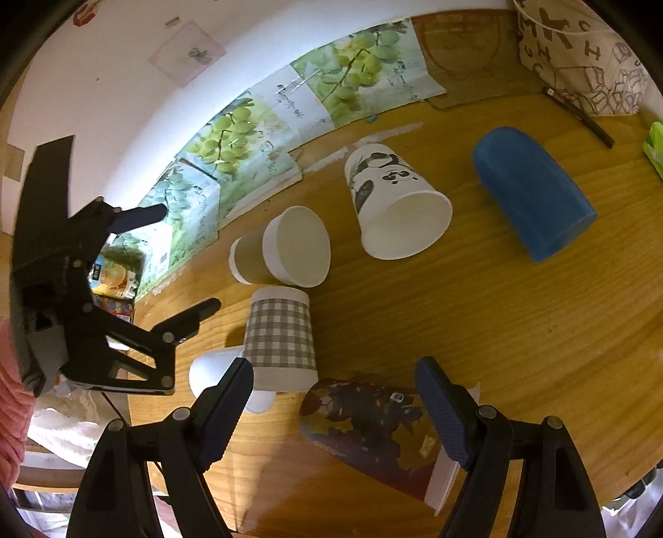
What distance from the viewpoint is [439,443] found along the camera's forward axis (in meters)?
0.103

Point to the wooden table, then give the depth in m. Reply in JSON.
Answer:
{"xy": [476, 331], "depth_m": 0.173}

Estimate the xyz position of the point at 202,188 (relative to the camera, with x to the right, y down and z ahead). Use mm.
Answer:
(-225, -174, 364)

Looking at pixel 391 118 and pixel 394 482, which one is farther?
pixel 391 118

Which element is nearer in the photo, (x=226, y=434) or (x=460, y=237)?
(x=226, y=434)

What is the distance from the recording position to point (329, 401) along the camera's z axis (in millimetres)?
157

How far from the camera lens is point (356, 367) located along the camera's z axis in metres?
0.211

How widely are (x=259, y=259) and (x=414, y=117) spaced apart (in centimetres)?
23.5

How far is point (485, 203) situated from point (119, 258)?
679mm

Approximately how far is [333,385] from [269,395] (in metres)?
0.089

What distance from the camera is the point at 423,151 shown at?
0.223 m

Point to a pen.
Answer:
(580, 111)

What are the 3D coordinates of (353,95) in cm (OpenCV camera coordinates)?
(2.3, -26.2, 26.6)

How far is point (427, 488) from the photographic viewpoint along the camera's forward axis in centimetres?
9.8

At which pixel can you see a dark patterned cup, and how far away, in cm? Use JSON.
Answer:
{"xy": [373, 431], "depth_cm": 12.7}

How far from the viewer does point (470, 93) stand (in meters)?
0.205

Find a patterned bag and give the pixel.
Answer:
(580, 62)

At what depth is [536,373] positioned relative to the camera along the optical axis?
143 mm

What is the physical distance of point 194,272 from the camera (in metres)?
0.349

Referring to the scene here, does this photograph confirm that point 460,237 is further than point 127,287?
No

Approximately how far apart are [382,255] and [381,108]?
211 mm
